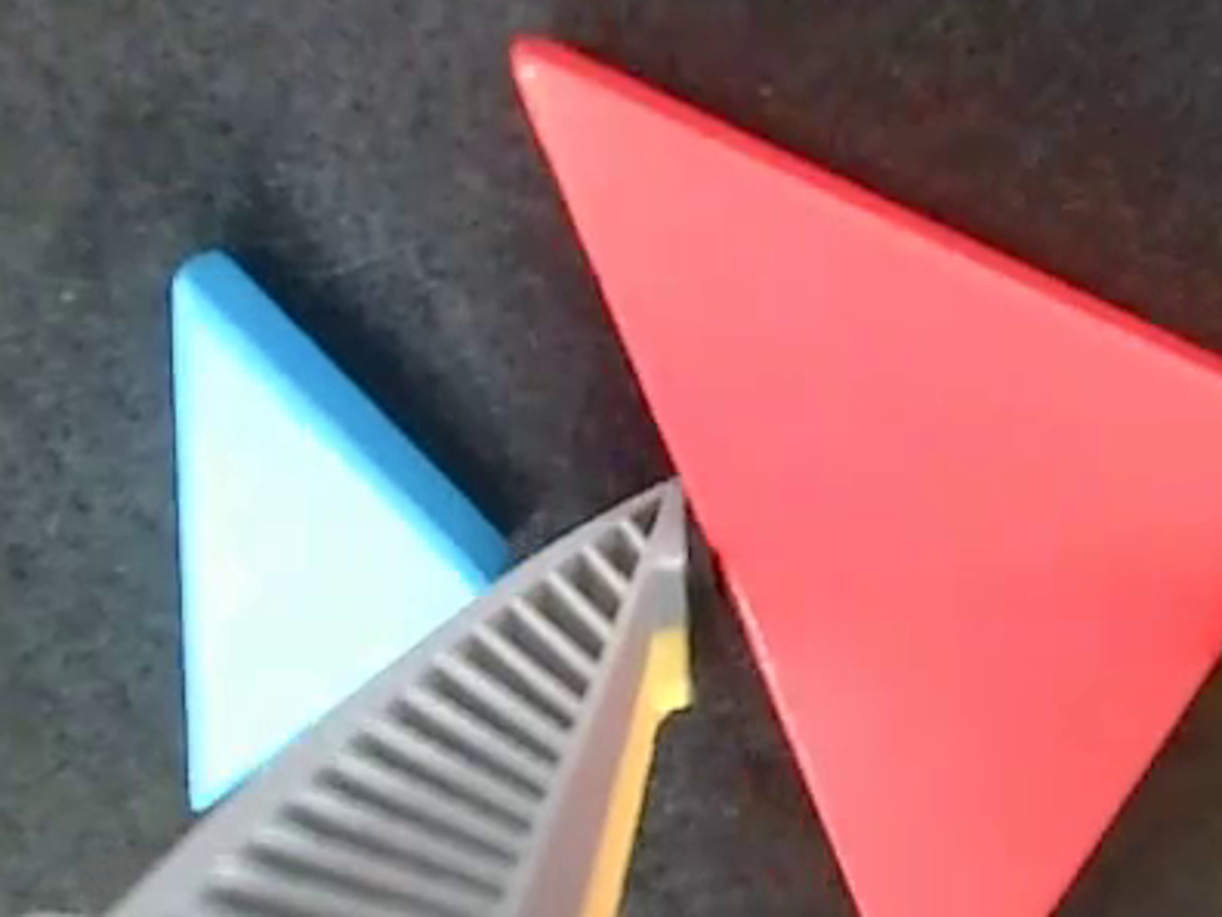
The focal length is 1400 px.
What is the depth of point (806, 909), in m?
0.13
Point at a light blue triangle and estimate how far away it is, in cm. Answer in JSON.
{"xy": [328, 541], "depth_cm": 11.0}
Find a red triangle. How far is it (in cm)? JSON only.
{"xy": [1001, 510], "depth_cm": 10.2}
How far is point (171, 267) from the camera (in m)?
0.11
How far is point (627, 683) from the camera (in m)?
0.10
